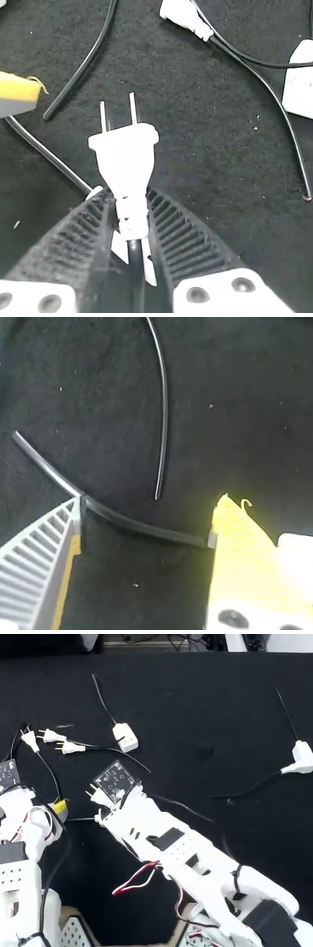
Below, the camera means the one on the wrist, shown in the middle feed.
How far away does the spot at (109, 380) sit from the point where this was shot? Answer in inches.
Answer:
About 6.5 in
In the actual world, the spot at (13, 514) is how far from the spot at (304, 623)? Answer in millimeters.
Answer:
About 119 mm
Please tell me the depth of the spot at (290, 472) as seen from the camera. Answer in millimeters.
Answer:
About 183 mm
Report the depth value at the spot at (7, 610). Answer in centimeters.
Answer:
About 7.6 cm
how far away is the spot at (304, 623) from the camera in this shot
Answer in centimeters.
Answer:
About 7.4 cm
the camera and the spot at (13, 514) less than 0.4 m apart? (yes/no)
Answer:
Yes
